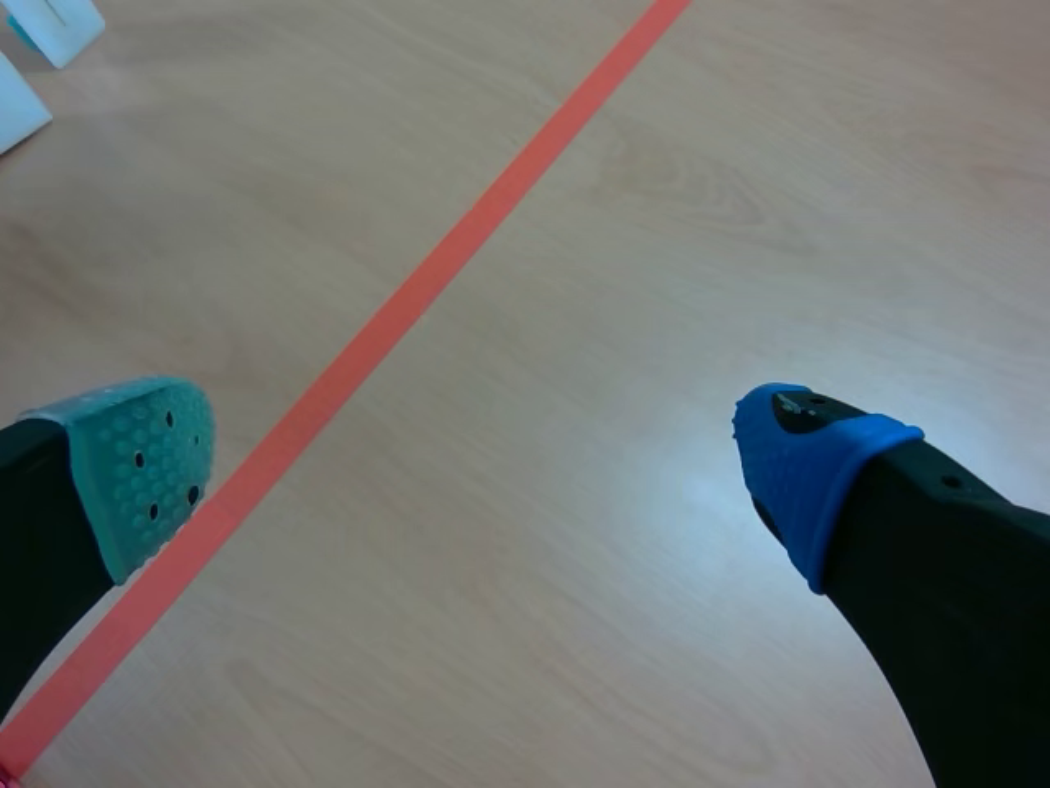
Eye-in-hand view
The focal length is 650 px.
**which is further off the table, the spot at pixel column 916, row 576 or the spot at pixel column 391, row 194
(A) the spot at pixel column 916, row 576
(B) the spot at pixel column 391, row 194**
A

